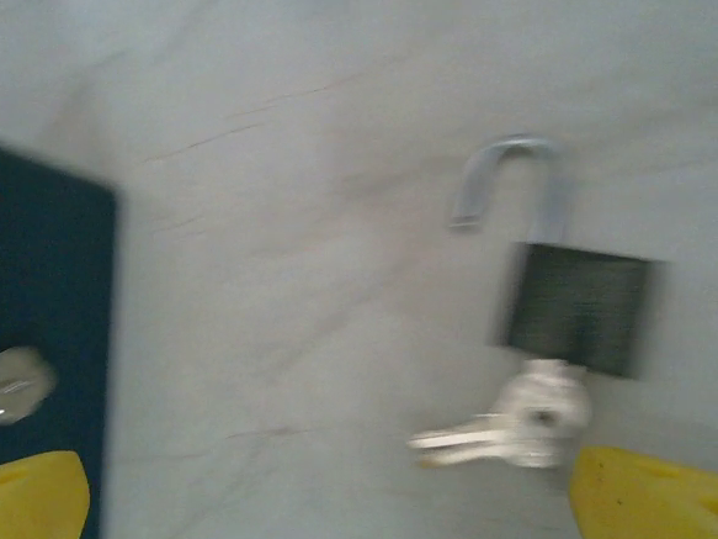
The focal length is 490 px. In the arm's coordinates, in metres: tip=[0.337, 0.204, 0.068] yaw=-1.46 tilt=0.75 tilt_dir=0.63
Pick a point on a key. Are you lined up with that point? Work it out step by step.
Key: pixel (509, 429)
Spot straight below the gripper: (406, 441)
Gap right in the image ≈ 0.029 m
Gap up in the image ≈ 0.004 m
Image right, in the arm's axes = (cos(yaw), sin(yaw)) = (cos(-1.46), sin(-1.46)) = (0.111, -0.994)
Image up, in the arm's axes = (-sin(yaw), cos(yaw)) = (0.994, 0.111)
Move = gap right × image right + gap up × image up = 0.029 × (0.111, -0.994) + 0.004 × (0.994, 0.111) = (0.007, -0.028) m
Target = tip + move = (0.337, 0.204) + (0.007, -0.028) = (0.344, 0.176) m
Length of the move = √(0.007² + (-0.028)²) = 0.029 m
Lined up (within 0.02 m)? 0.029 ≥ 0.02, so no
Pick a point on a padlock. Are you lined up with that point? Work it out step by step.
Padlock: pixel (576, 310)
Spot straight below the gripper: (406, 441)
Gap right in the image ≈ 0.048 m
Gap up in the image ≈ 0.034 m
Image right, in the arm's axes = (cos(yaw), sin(yaw)) = (cos(-1.46), sin(-1.46)) = (0.111, -0.994)
Image up, in the arm's axes = (-sin(yaw), cos(yaw)) = (0.994, 0.111)
Move = gap right × image right + gap up × image up = 0.048 × (0.111, -0.994) + 0.034 × (0.994, 0.111) = (0.039, -0.044) m
Target = tip + move = (0.337, 0.204) + (0.039, -0.044) = (0.376, 0.160) m
Length of the move = √(0.039² + (-0.044)²) = 0.059 m
Lined up (within 0.02 m)? 0.059 ≥ 0.02, so no
